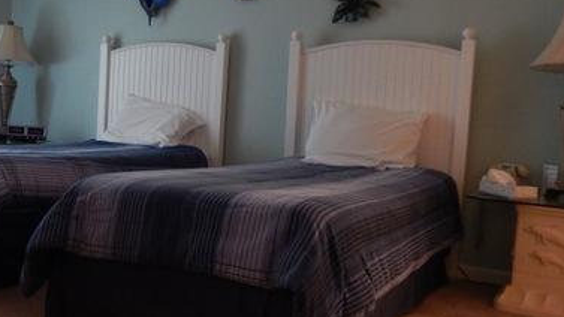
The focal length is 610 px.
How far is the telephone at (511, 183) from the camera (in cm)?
293.9
